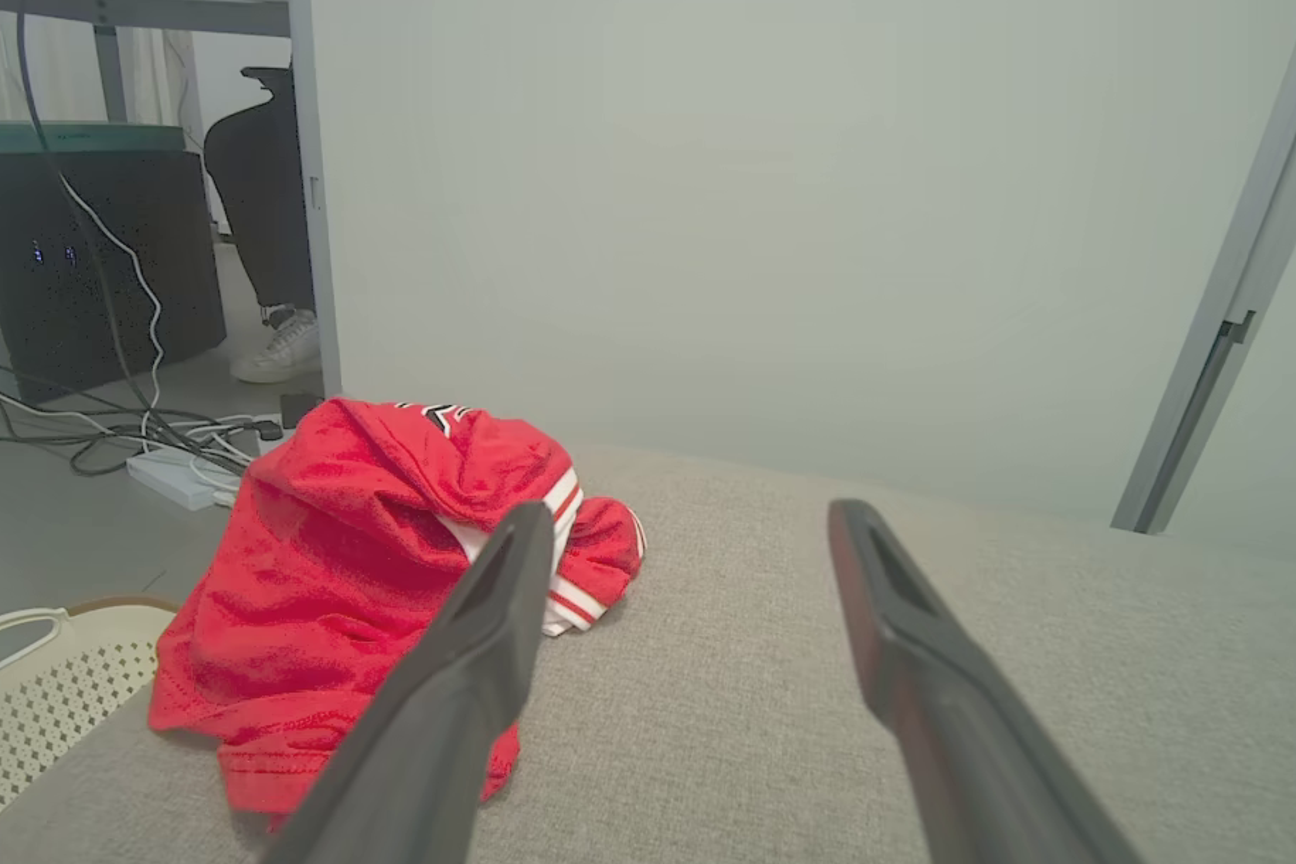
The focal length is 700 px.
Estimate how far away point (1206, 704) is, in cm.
30.9
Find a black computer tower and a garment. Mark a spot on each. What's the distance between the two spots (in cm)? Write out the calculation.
Black computer tower: pixel (7, 259), depth: about 124.4 cm
Garment: pixel (254, 139), depth: about 147.9 cm
Gap in the image plane: about 46.3 cm
Depth gap = 147.9 - 124.4 = 23.5 cm
Total distance = sqrt(gap in the image plane^2 + depth gap^2) = sqrt(46.3^2 + 23.5^2) = 51.9 cm
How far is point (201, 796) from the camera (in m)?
0.236
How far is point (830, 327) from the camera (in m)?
0.760
